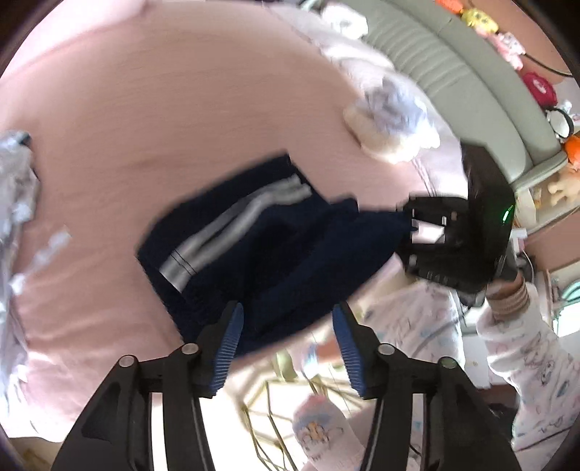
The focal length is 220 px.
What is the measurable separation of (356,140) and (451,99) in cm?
61.6

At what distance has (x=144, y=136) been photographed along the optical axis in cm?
22.0

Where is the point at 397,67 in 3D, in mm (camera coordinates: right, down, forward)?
(470, -752, 636)

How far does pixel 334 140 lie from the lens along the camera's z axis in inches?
14.40

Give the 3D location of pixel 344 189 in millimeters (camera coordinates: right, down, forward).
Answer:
(94, -90, 341)

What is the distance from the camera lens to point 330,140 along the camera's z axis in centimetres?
36.2

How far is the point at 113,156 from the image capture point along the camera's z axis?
7.76 inches

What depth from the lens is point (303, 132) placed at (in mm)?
337

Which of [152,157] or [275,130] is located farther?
[275,130]

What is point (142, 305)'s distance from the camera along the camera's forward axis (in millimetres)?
182

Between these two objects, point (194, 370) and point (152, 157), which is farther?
point (152, 157)

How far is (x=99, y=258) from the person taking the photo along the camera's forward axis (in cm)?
17.1

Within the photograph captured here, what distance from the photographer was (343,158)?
1.184 feet

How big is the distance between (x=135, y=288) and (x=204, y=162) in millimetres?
164

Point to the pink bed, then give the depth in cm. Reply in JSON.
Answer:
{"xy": [163, 108], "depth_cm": 23.9}

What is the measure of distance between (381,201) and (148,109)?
0.41 m

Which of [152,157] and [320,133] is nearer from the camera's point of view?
[152,157]

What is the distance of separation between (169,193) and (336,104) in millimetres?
399
